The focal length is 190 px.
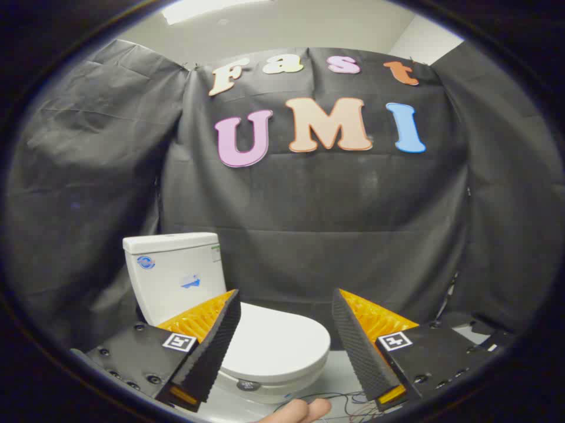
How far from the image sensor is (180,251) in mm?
510

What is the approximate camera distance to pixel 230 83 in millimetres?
801

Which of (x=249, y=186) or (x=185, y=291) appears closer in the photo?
(x=185, y=291)

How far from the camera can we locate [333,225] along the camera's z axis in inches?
28.52

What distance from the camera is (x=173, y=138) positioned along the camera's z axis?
2.875ft

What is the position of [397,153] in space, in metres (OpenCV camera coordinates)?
(0.463, -0.281, 0.652)

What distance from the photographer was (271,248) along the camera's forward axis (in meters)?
0.77

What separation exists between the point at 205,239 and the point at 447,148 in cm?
109.0

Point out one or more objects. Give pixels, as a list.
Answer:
- closed toilet lid [275,343]

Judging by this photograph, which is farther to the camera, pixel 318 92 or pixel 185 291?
pixel 318 92

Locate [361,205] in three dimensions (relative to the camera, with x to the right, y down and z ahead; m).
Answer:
(0.305, -0.027, 0.702)

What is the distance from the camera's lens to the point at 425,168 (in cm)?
63.2

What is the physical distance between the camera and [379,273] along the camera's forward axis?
0.67m

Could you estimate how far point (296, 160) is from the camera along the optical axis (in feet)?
2.44

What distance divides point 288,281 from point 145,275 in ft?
1.79

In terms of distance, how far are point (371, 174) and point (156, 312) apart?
924 mm

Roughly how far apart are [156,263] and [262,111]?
2.588 feet

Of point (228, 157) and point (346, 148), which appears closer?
point (346, 148)
